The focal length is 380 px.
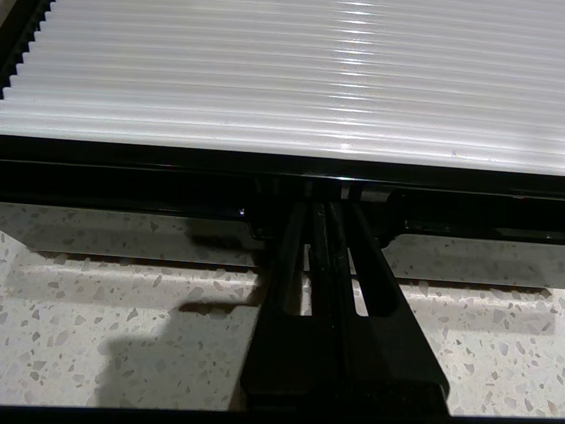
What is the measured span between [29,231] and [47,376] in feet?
0.174

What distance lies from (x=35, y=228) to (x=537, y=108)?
172mm

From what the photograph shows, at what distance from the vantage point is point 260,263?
0.490ft

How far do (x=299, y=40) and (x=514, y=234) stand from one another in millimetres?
94

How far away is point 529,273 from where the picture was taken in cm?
13.9

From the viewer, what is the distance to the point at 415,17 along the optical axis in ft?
0.464

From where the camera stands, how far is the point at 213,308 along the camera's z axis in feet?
0.502

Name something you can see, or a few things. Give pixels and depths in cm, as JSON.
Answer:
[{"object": "white top panel", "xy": [326, 88], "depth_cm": 12.1}]

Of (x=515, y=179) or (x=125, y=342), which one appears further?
(x=125, y=342)

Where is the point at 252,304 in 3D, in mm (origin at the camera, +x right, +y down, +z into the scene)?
(-12, 37, 155)

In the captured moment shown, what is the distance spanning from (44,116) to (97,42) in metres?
0.032

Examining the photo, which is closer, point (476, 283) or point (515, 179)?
point (515, 179)

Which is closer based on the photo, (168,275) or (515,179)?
(515,179)

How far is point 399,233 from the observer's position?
0.115m

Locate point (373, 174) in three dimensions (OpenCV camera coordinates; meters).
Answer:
(0.025, -0.010, 0.105)

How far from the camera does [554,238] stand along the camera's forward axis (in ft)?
0.378

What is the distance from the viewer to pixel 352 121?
0.114 meters

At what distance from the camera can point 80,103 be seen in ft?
0.372
